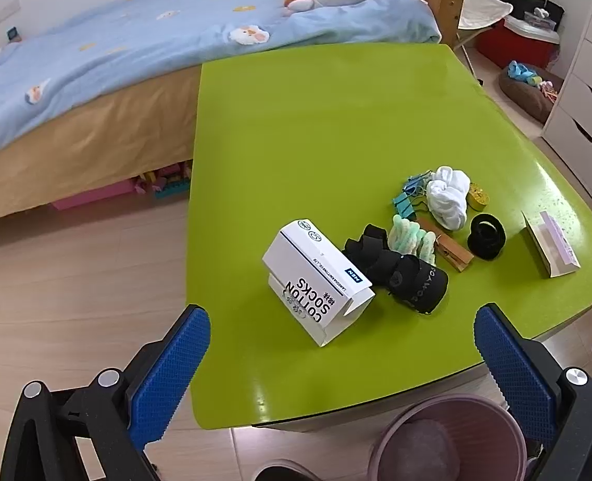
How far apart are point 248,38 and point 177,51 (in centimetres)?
14.4

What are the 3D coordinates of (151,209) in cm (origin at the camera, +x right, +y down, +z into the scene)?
(-41.7, -8.4, 85.4)

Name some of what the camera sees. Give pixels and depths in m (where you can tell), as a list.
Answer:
- pink bin [449,462]: 0.406 m
- green table [318,139]: 0.358 m
- opened pink-and-white card package [550,243]: 0.231 m
- bed [131,40]

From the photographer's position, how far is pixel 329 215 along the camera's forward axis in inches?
11.52

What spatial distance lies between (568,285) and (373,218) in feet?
0.68

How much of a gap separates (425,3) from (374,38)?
17.1 cm

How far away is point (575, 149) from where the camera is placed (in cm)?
77.5

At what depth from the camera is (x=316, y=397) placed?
7.92 inches

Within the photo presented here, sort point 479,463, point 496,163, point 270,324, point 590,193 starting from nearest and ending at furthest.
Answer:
point 270,324, point 496,163, point 479,463, point 590,193

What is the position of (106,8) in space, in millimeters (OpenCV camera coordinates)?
(-1013, -1108, 1076)

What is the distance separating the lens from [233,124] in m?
0.39

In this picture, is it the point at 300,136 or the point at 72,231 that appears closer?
the point at 300,136

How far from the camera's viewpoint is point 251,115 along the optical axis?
0.40 metres

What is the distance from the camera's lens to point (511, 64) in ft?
3.50

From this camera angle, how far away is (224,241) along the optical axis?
0.938ft

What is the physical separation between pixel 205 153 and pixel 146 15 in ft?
3.10

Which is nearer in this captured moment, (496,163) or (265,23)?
(496,163)

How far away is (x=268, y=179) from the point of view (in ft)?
1.06
